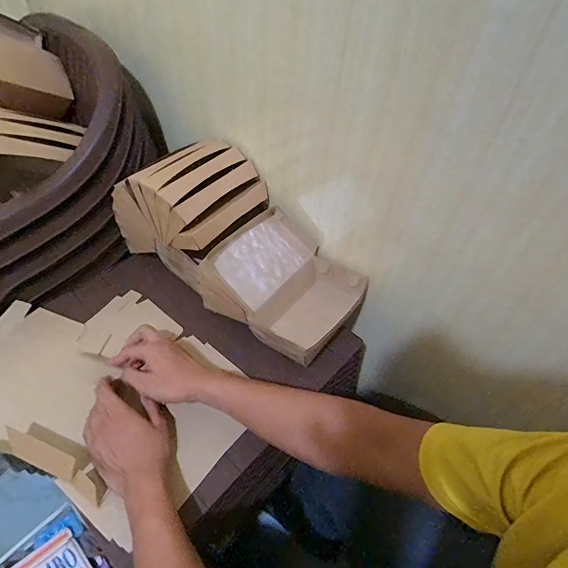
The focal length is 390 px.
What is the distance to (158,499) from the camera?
42.2cm

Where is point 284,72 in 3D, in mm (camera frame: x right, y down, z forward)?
(0, -292, 534)

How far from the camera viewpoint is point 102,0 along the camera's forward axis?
2.345 feet

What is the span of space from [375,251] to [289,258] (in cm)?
15.0

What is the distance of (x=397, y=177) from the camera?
1.633ft

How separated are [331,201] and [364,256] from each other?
10.3 cm

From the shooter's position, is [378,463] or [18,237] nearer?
[378,463]

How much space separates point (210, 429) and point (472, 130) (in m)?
0.485

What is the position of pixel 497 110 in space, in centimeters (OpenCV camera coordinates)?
(20.4, -16.6, 37.0)

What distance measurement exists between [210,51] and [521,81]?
0.456 metres

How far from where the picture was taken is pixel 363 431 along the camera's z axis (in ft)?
1.410

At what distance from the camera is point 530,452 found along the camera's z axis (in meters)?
0.297

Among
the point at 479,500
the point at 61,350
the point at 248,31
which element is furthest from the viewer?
the point at 61,350

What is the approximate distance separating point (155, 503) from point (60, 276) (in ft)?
1.490

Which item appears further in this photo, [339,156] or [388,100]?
[339,156]

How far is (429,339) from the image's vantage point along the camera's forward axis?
0.617 meters

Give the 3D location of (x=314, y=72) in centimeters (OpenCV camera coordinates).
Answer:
(4.0, -27.3, 50.0)

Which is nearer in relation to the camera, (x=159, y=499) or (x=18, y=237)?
(x=159, y=499)

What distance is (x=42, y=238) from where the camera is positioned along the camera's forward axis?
0.670 meters

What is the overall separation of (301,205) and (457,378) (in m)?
0.376

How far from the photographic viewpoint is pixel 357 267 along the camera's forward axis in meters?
0.643

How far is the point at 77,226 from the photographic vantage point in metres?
0.698

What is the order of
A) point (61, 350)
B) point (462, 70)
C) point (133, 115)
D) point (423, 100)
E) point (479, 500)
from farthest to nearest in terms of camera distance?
point (133, 115)
point (61, 350)
point (423, 100)
point (462, 70)
point (479, 500)
